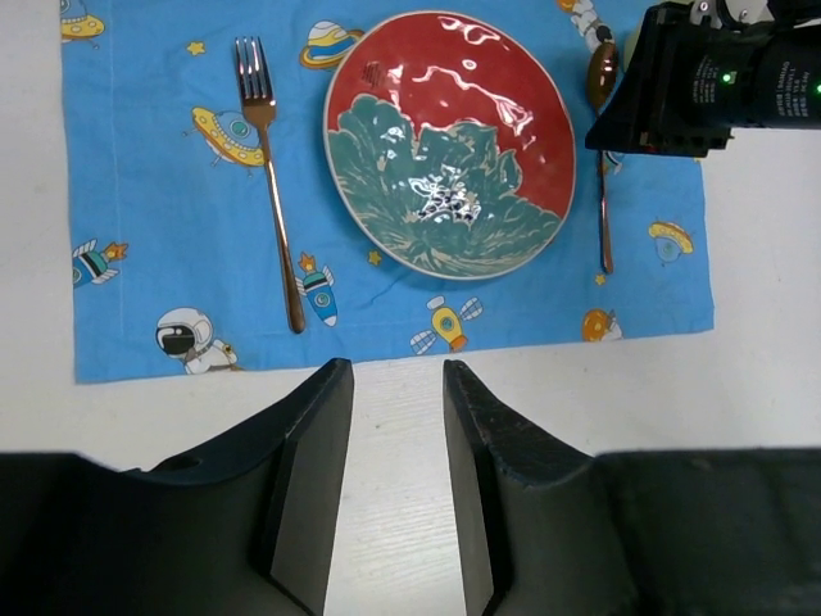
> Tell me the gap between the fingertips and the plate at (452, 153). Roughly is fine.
About 30 cm.
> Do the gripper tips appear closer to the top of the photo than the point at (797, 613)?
Yes.
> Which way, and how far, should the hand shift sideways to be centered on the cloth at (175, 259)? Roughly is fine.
Left: 16 cm.
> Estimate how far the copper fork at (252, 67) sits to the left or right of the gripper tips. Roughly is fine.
Left: 11 cm.
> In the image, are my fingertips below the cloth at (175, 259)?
Yes.
